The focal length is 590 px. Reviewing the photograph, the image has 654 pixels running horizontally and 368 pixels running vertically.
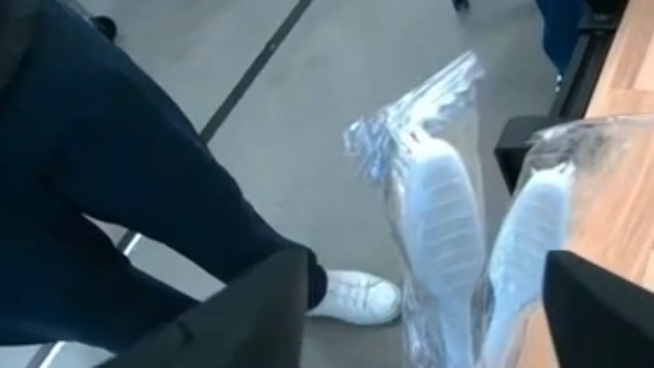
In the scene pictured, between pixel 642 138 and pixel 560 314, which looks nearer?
pixel 560 314

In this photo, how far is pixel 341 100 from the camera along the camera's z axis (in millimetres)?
1953

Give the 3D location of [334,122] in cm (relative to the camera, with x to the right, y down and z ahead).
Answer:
(2.8, -19.9, 190.5)

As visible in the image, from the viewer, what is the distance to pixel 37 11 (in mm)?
650

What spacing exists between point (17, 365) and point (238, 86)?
1.183 m

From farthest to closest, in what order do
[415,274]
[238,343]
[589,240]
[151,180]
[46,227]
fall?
[151,180], [46,227], [589,240], [415,274], [238,343]

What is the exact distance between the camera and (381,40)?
2.053 meters

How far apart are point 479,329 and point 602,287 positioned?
0.145ft

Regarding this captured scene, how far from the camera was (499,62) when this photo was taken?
1717 millimetres

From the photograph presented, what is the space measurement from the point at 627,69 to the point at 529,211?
0.272 metres

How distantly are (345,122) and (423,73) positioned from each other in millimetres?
292

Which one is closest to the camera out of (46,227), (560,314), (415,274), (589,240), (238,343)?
(238,343)

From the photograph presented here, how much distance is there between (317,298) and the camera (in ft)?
4.470

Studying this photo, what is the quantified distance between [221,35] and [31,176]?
2022 mm

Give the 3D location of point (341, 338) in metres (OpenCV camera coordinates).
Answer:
(0.037, 0.360, 1.384)

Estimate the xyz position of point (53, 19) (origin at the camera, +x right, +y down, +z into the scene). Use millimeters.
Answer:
(-302, -183, 671)

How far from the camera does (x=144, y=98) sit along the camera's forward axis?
0.758m

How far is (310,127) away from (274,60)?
18.67 inches

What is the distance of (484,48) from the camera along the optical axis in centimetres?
178.4

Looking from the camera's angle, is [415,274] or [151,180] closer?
[415,274]

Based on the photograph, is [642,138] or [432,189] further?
[642,138]

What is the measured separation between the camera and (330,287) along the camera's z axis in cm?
138.4

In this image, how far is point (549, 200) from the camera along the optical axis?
11.9 cm
